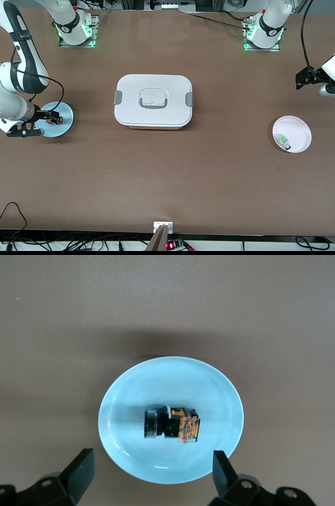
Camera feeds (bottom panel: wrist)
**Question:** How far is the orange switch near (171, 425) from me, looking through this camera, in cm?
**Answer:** around 23.9 centimeters

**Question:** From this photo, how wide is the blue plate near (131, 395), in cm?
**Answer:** around 18.2 centimeters

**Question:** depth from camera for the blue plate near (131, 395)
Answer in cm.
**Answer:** around 25.6 centimeters

